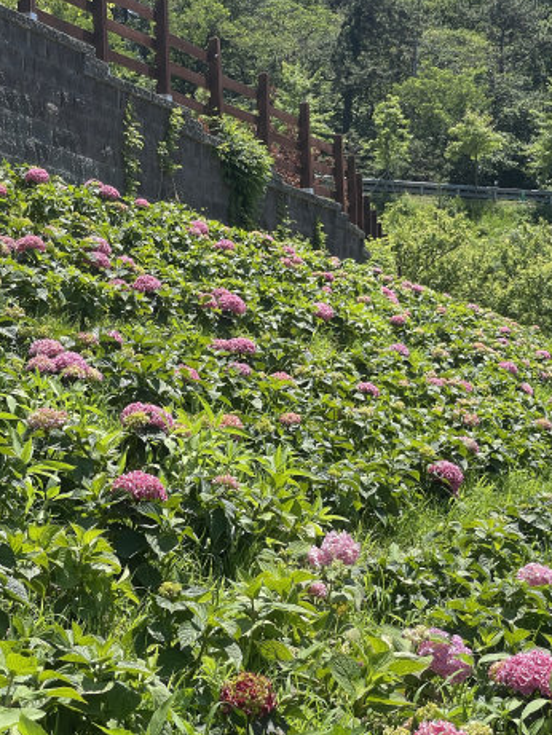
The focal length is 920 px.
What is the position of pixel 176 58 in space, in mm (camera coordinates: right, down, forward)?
(-5423, -16813, 49628)

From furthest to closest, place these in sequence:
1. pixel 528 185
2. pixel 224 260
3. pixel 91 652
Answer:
1. pixel 528 185
2. pixel 224 260
3. pixel 91 652

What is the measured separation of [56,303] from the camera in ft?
19.3

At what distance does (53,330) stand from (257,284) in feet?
9.15

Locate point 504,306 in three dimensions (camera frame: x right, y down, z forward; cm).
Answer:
(481, -127, 1918)

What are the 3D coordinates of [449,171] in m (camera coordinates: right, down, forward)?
(10.58, -12.00, 55.60)

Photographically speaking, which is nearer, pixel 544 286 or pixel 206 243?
pixel 206 243

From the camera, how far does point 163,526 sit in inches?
135

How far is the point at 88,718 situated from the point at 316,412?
10.4ft

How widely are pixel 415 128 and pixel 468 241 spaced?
4142cm

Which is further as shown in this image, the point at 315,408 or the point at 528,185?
the point at 528,185

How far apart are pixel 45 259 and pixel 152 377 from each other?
1861mm

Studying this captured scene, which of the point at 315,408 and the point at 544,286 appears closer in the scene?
the point at 315,408

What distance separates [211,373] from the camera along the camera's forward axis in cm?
546

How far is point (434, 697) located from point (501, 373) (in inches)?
215

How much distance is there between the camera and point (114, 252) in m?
7.37

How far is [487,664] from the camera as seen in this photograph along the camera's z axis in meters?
3.45

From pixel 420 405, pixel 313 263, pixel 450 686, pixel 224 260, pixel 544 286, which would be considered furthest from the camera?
pixel 544 286

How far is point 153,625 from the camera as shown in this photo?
3.06m

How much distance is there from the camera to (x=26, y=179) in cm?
777

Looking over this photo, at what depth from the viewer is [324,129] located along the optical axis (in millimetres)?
45539

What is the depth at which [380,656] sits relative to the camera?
3.02 meters

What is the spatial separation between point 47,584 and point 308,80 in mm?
56311
